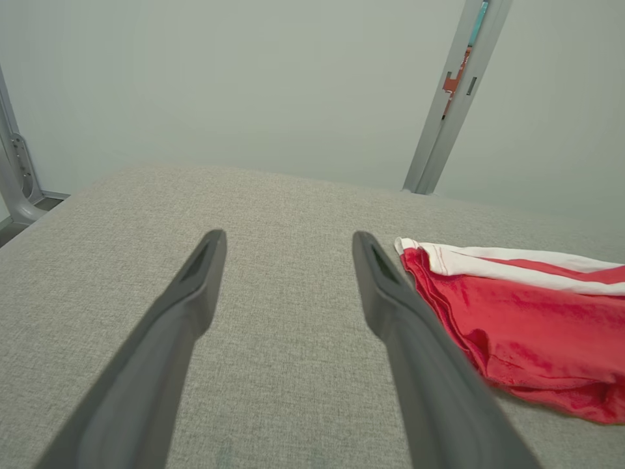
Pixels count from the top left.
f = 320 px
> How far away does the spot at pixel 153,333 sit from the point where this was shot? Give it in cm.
6.6cm
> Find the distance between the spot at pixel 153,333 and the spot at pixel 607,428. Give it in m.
0.280m
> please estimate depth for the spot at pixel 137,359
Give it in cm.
6.0cm
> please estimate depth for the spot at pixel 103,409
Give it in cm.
5.2cm
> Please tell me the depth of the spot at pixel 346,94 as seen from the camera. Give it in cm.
66.0cm
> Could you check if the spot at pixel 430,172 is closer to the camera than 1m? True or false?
true
